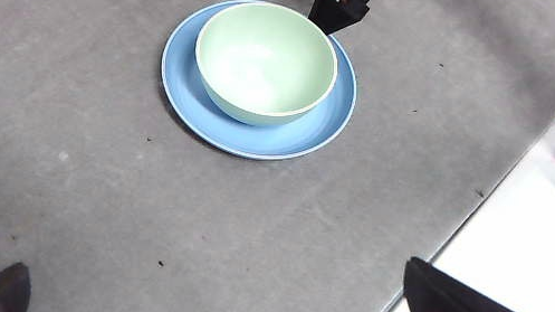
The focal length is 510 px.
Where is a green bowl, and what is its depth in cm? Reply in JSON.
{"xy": [267, 62], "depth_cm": 55.2}
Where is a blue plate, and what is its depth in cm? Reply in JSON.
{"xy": [292, 140], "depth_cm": 50.4}
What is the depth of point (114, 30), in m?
0.551
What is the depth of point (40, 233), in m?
0.431
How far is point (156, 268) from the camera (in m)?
0.427
